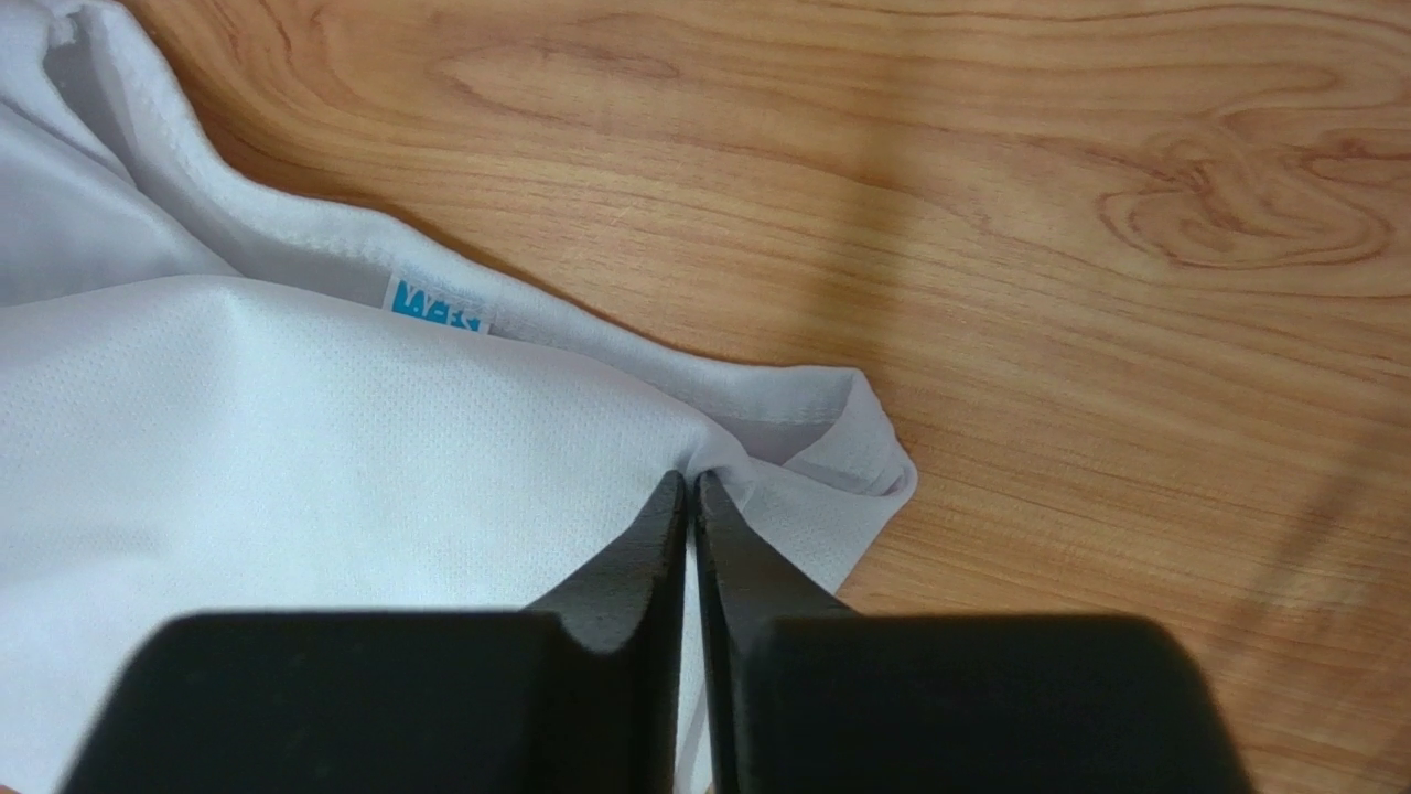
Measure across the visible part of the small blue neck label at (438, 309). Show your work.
Physical size ≈ 2.4 cm
Edge pixels: (387, 291), (488, 328)
Apparent size = √((488 - 387)² + (328 - 291)²) = 108 px
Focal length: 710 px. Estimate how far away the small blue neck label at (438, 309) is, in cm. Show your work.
Distance = focal length × physical size / apparent size = 710 × 2.4 / 108 = 15.8 cm
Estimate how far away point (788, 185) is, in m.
0.134
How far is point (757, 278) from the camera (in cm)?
14.2
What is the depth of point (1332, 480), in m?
0.137
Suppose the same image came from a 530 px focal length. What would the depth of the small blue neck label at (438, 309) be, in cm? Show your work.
Distance = focal length × physical size / apparent size = 530 × 2.4 / 108 = 11.8 cm
